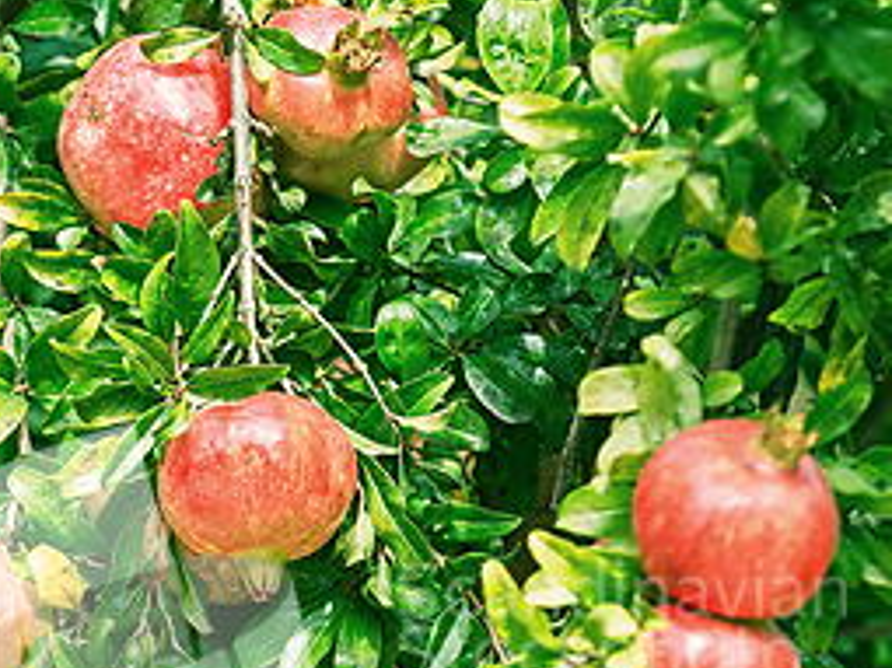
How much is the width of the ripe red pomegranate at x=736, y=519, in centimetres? Approximately 8 centimetres.
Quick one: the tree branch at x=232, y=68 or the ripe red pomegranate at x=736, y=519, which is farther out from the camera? The tree branch.
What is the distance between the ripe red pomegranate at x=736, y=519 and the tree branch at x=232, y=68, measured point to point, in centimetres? Approximately 33 centimetres.
